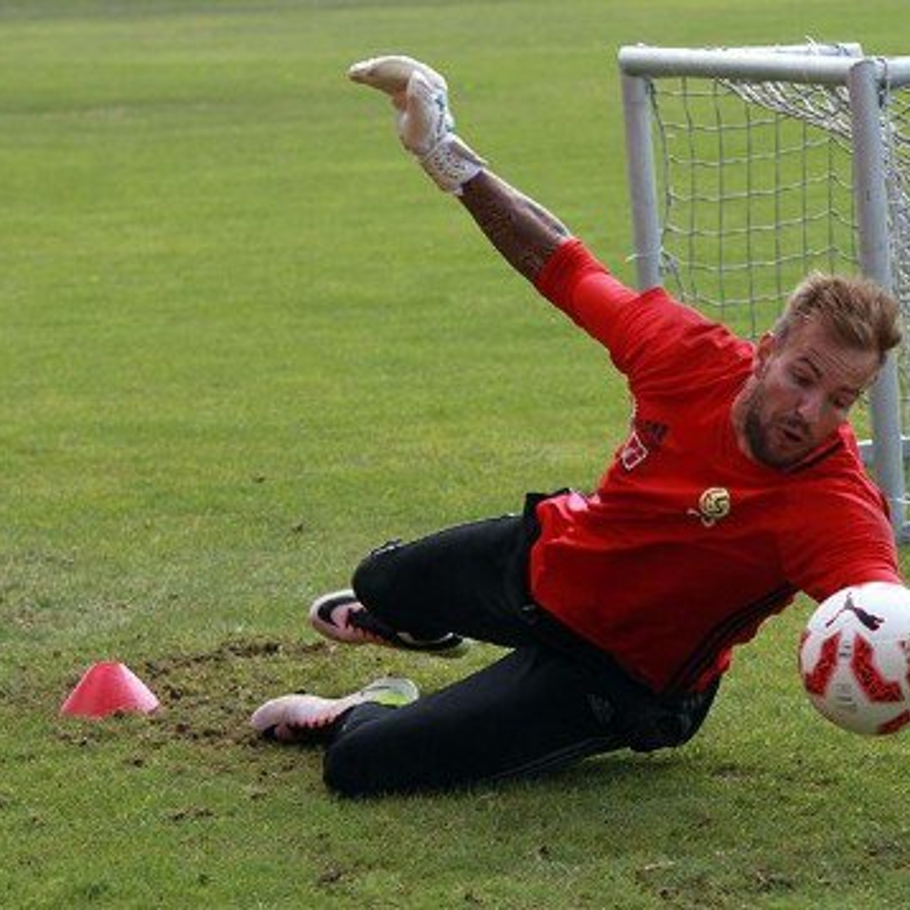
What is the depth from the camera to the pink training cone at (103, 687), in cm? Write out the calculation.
Opposite edges: (60, 709), (159, 699)
Real size parallel to the image plane ≈ 28.8 cm
Size in the image = sqrt((159 - 60)^2 + (709 - 699)^2) = 100 px
Focal length ≈ 5240 px
Depth = focal length * real size / size in the image = 5240 * 28.8 / 100 = 1509.1 cm
